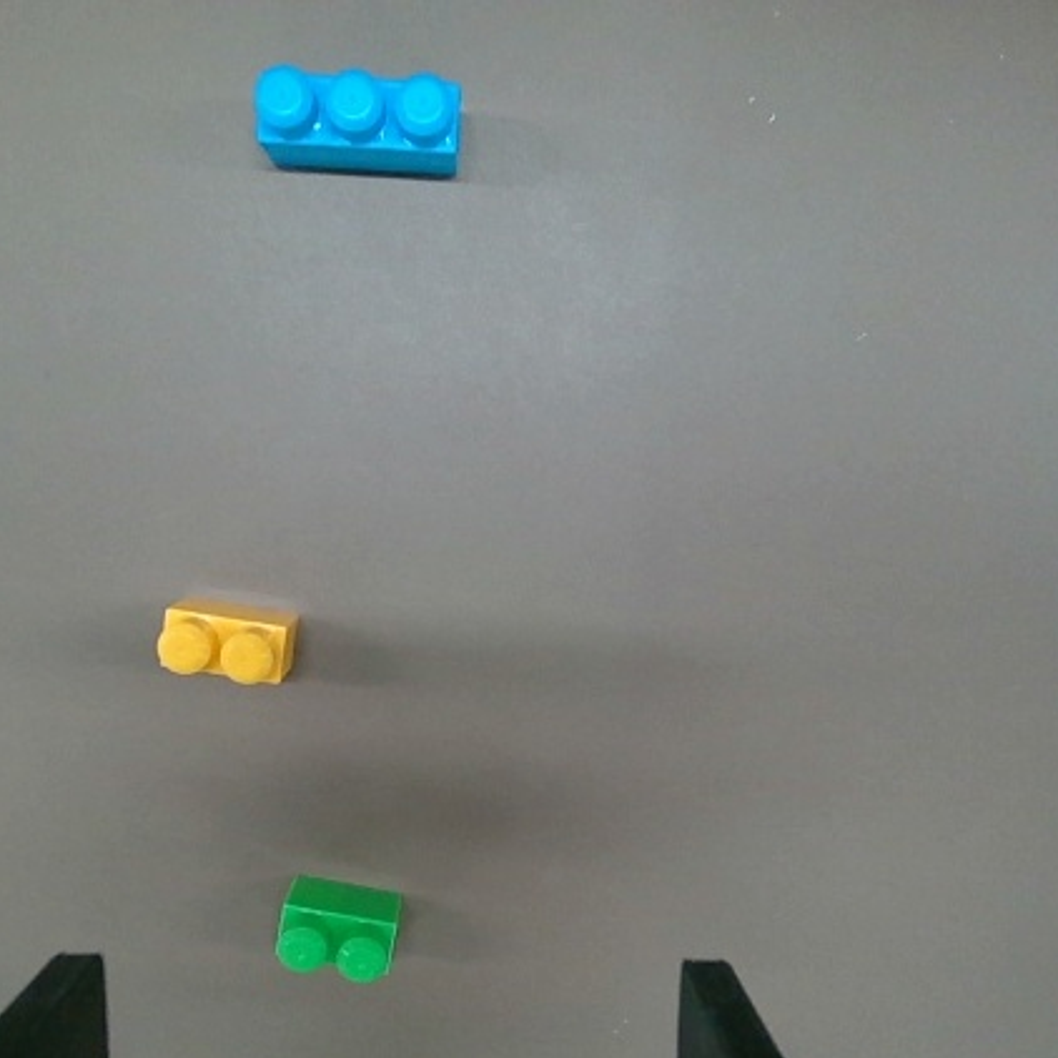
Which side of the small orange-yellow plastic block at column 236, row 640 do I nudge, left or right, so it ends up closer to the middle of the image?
left

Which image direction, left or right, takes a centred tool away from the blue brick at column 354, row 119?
right

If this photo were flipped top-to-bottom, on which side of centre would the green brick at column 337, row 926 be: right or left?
left

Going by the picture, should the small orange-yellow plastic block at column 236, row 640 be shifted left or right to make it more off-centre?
left

